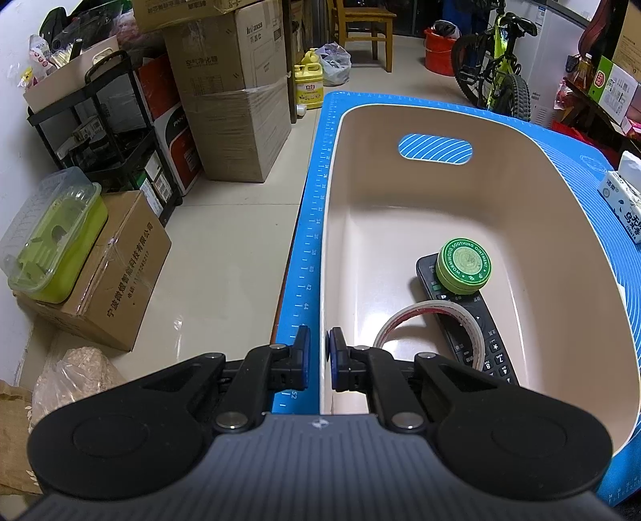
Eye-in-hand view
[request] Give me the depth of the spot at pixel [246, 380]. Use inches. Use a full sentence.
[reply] Measured from the camera, the spot at pixel [246, 380] is 3.0 in away.
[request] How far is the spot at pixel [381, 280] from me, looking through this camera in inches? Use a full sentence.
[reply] In this image, the depth of the spot at pixel [381, 280] is roughly 10.5 in.
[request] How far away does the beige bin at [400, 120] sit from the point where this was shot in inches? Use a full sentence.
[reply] The estimated depth of the beige bin at [400, 120] from the camera is 9.8 in.
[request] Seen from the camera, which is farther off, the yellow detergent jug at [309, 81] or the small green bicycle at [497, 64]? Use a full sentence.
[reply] Comparing the yellow detergent jug at [309, 81] with the small green bicycle at [497, 64], the object at greater depth is the yellow detergent jug.
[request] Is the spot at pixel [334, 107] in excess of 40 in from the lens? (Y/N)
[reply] N
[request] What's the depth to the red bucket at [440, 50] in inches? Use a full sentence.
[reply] By my estimate, the red bucket at [440, 50] is 60.2 in from the camera.
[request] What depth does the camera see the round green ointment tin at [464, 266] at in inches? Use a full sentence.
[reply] In this image, the depth of the round green ointment tin at [464, 266] is roughly 8.8 in.
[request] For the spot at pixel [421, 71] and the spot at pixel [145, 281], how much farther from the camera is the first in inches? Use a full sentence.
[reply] Compared with the spot at pixel [145, 281], the spot at pixel [421, 71] is farther from the lens by 37.7 in.
